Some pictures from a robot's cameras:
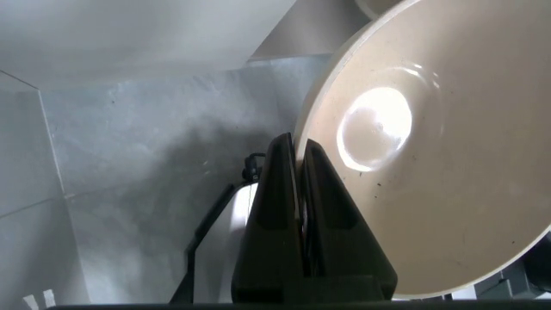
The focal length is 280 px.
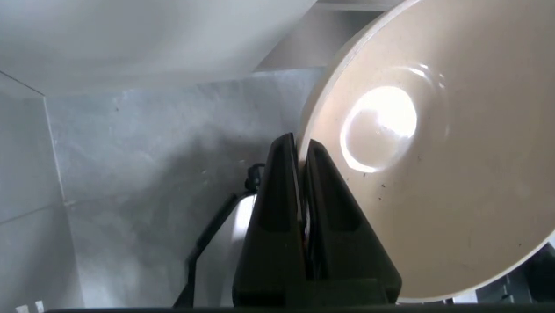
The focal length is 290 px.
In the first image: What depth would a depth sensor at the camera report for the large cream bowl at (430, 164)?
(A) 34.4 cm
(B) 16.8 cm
B
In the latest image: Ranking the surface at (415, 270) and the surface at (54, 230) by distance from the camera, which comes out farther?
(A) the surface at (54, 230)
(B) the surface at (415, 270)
A
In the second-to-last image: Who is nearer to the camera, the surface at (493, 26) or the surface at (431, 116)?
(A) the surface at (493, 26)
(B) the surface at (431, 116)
A
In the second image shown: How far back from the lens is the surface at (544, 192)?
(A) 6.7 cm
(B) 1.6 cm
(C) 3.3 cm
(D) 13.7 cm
D
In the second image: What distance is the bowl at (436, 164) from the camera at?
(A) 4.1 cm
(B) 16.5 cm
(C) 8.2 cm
B
